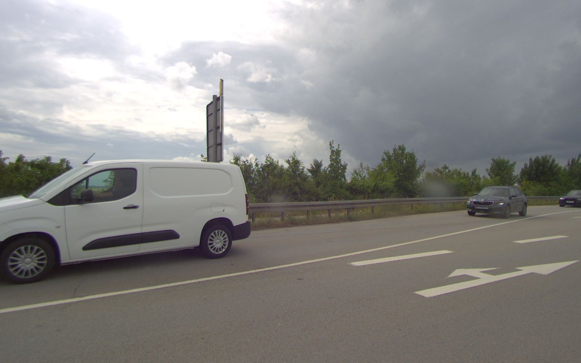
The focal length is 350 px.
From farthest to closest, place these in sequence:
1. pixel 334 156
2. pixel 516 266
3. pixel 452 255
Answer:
pixel 334 156 > pixel 452 255 > pixel 516 266

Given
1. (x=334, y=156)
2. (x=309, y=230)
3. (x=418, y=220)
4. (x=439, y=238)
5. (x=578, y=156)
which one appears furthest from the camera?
(x=578, y=156)

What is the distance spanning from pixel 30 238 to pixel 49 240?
0.24 metres

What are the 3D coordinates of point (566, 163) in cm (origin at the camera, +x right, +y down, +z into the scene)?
(3895, -247, 5063)

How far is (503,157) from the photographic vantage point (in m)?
41.2

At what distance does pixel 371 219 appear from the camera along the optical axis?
46.5 feet

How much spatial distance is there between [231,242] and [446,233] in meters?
7.31

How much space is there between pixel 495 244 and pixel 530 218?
30.7ft

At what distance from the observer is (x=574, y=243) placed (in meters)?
9.54

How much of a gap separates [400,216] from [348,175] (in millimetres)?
12588

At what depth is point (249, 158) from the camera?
20.0m

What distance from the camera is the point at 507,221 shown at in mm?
14891

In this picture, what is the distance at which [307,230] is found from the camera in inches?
416

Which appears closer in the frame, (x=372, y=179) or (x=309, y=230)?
(x=309, y=230)

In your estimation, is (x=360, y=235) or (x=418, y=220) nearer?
(x=360, y=235)

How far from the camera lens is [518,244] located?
365 inches

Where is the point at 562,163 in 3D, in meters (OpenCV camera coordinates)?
(37.55, -2.41, 49.41)

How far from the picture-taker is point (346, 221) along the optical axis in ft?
44.0

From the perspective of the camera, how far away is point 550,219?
1627 centimetres

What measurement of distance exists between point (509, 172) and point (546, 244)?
126 feet

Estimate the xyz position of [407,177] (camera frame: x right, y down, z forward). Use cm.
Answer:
(1007, -32, 3036)

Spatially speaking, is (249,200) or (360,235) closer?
(249,200)

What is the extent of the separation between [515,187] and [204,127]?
140 ft
